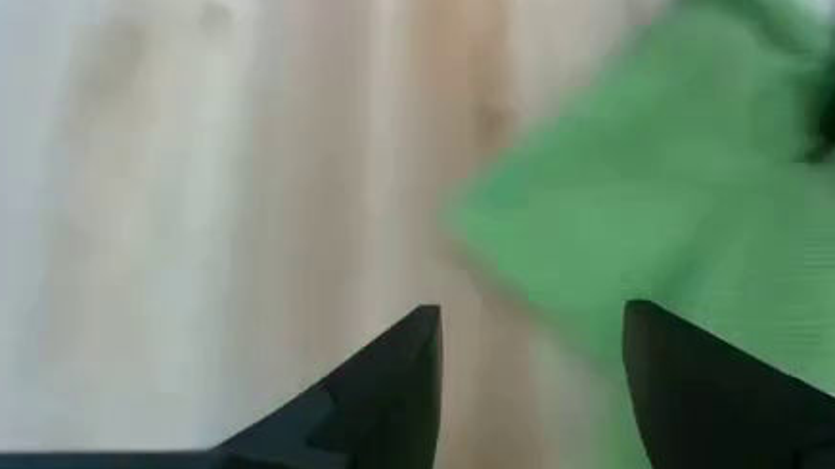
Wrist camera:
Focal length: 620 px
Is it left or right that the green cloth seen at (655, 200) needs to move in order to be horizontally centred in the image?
left

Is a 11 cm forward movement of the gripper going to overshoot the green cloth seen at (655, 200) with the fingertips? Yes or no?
yes

